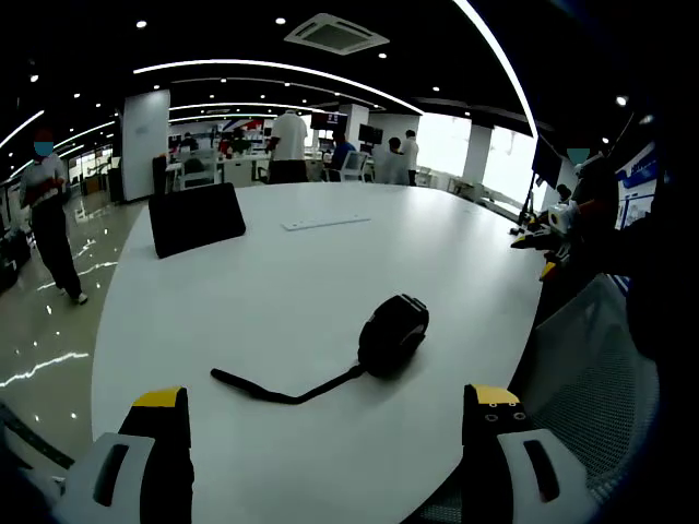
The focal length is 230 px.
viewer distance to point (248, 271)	15.7 in.
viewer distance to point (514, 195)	150.8 in.
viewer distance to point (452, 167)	196.3 in.
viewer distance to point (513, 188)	150.2 in.
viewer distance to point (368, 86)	157.2 in.
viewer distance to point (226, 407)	7.5 in.
